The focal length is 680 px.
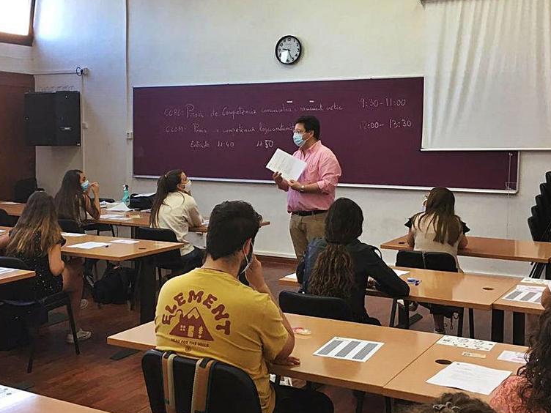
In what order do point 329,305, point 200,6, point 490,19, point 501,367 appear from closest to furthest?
point 501,367 → point 329,305 → point 490,19 → point 200,6

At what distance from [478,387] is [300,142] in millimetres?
3988

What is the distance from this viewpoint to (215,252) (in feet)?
7.95

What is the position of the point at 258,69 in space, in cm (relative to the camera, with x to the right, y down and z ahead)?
(-22, -170, 848)

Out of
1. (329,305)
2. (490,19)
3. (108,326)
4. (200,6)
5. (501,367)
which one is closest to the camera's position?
(501,367)

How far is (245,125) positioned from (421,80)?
2.25 metres

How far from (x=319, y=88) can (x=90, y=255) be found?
4224 millimetres

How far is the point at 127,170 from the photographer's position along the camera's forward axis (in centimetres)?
955

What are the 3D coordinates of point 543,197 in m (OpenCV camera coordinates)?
(2.44, -0.09, 6.43)

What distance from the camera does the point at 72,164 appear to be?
1003 centimetres

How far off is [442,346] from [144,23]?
298 inches

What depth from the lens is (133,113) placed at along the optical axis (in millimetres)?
9400

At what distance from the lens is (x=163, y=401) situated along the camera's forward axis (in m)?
2.31

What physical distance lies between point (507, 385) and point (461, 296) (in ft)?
6.21

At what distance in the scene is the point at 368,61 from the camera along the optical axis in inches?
308

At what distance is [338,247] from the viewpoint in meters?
3.49

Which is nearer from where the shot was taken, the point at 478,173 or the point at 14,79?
the point at 478,173

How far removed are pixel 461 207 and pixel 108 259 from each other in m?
4.30

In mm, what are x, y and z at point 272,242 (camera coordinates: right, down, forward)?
(-36, 450, 8661)

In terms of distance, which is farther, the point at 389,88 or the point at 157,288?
the point at 389,88

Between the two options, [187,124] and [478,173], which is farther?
[187,124]

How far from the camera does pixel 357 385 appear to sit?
231 centimetres

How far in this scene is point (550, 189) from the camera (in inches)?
258
